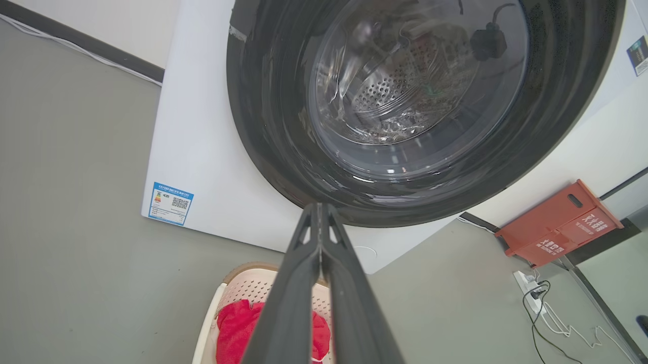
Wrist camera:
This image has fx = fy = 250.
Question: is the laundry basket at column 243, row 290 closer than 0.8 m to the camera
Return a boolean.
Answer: true

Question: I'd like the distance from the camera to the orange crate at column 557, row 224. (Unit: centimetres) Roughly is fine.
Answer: 105 cm

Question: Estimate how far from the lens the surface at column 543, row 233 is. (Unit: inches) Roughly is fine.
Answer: 42 in

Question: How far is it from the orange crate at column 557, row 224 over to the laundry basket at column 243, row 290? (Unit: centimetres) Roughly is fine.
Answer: 132 cm

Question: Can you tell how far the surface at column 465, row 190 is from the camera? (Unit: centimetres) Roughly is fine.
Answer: 42 cm

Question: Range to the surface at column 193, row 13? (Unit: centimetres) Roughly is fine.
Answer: 26 cm

